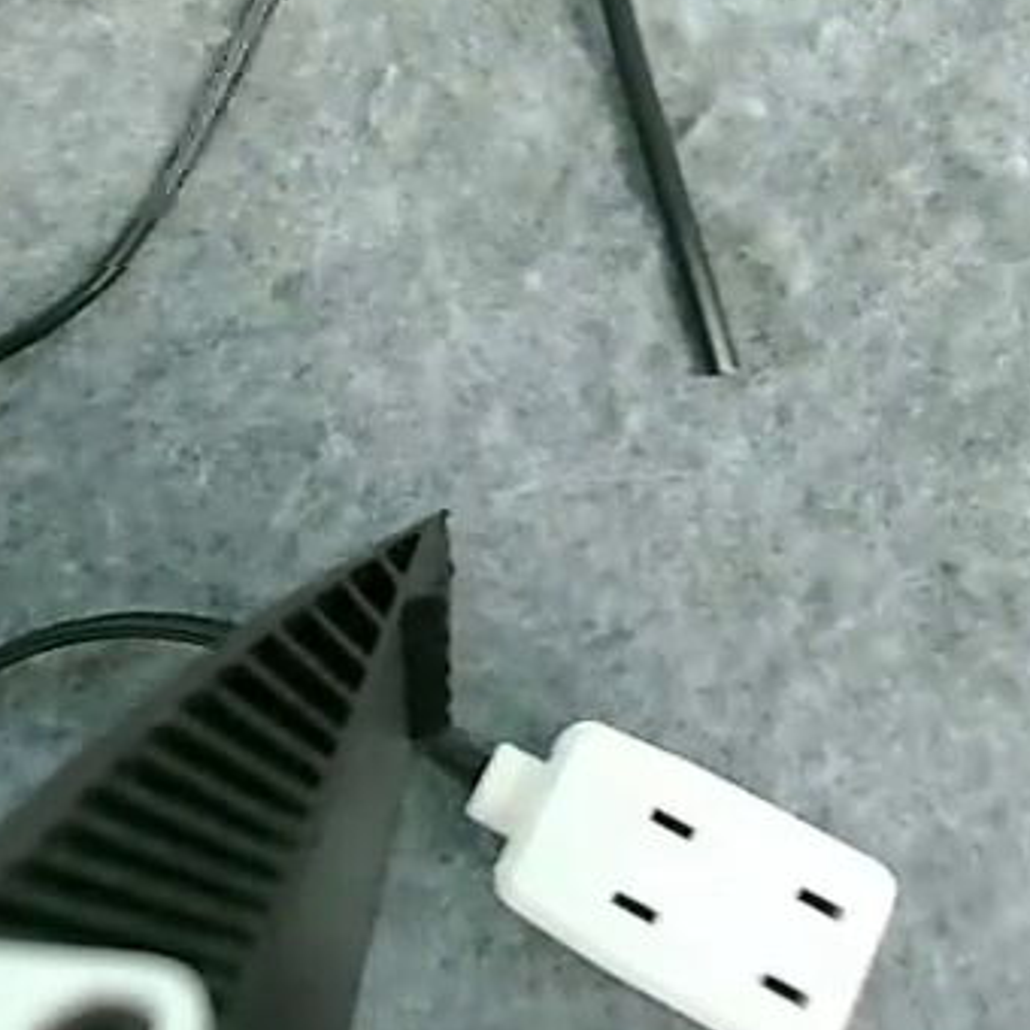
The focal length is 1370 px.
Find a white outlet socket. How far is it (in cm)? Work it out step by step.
Location: (692, 892)
Edges: (481, 779), (863, 984)
Size in pixels = sqrt((863 - 481)^2 + (984 - 779)^2) = 434 px
Actual size: about 5.6 cm
Distance from the camera = focal length * actual size / size in pixels = 1370 * 5.6 / 434 = 17.7 cm
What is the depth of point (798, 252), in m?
0.22
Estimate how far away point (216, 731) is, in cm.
9.9
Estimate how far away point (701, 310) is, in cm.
21.5
